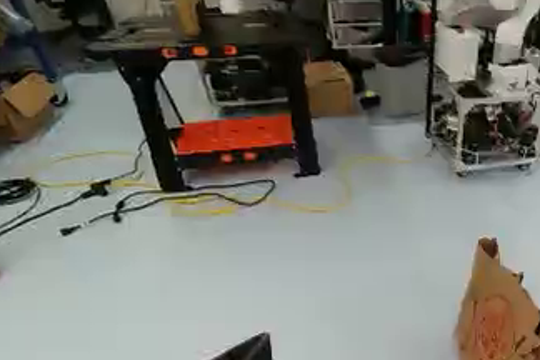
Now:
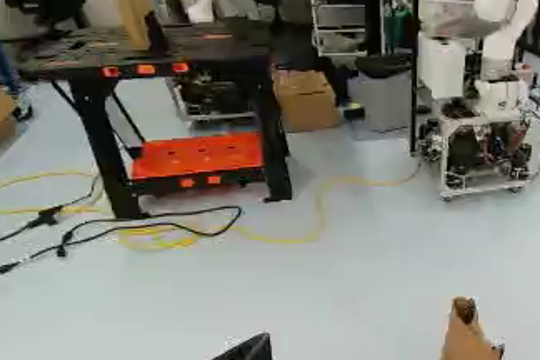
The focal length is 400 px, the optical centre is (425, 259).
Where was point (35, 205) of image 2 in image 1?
[85, 179]
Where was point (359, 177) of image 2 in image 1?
[379, 155]
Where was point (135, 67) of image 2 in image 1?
[190, 49]
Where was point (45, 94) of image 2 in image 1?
[80, 83]
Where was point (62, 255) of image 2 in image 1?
[118, 221]
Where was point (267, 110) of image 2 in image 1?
[296, 94]
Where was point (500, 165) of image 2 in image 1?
[510, 145]
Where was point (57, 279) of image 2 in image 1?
[112, 242]
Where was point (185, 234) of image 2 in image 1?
[227, 203]
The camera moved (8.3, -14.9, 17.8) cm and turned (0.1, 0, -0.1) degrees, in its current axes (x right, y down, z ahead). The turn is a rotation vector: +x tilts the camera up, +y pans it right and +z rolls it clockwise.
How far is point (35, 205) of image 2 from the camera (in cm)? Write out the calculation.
In image 1: (85, 179)
Lens distortion: too large to triangulate
Depth ≈ 177.8 cm
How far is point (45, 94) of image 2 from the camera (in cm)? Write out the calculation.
In image 1: (80, 83)
Lens distortion: too large to triangulate
Depth ≈ 285.9 cm
